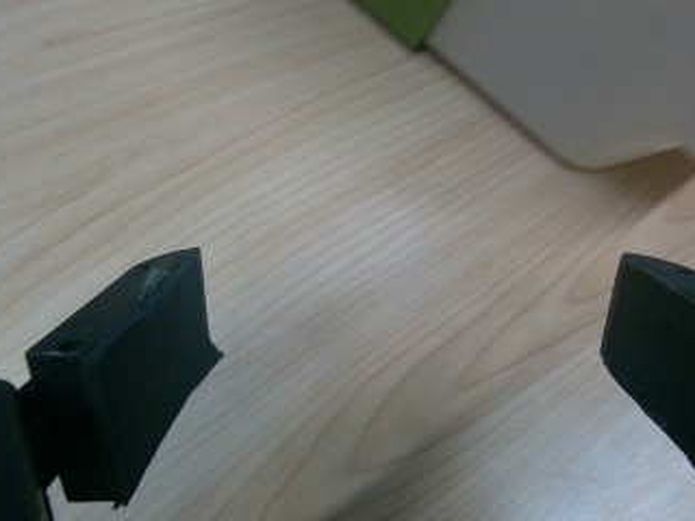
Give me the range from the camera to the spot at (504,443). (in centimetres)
13.2cm
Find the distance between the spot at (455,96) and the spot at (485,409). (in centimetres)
13.3cm
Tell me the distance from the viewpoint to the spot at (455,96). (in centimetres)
20.3cm
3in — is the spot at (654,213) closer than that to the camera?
no
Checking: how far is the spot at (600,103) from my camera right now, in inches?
6.2in
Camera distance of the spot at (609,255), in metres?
0.164m
